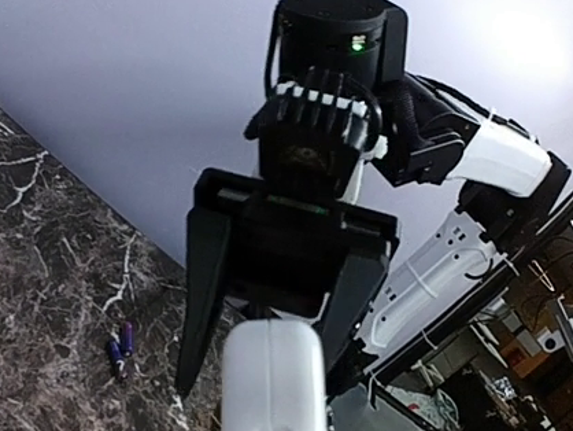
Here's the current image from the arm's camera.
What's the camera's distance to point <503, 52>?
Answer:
65.6 centimetres
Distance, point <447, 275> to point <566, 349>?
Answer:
56.6 centimetres
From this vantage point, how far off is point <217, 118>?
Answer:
67.5 centimetres
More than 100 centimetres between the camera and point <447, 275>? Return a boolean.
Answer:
false
